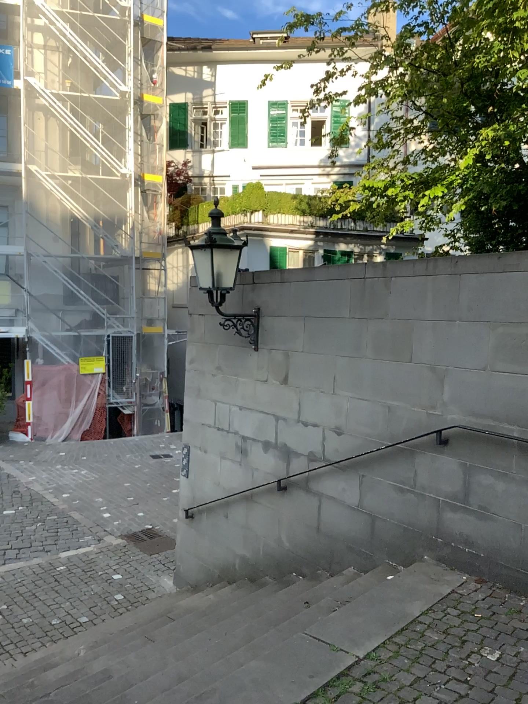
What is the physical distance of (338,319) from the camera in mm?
4688

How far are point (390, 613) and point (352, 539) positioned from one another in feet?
3.77

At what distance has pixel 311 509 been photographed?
4766mm

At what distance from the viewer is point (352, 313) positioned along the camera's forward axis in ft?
15.0

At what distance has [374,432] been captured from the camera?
14.4ft

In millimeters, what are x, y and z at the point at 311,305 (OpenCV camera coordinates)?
(398, -324, 4902)

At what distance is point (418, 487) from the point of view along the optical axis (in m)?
4.03

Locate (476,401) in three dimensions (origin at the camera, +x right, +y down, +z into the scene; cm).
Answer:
(134, 36, 371)

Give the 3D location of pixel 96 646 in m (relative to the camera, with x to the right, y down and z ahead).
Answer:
(-1.23, 2.23, 4.35)

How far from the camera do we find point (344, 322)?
4.64 metres

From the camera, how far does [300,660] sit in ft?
9.39

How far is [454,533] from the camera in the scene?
379 cm

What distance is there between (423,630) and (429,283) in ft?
7.03

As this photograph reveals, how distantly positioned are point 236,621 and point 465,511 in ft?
5.15

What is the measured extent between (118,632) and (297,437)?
201 centimetres

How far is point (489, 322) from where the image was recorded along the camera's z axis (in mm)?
3637
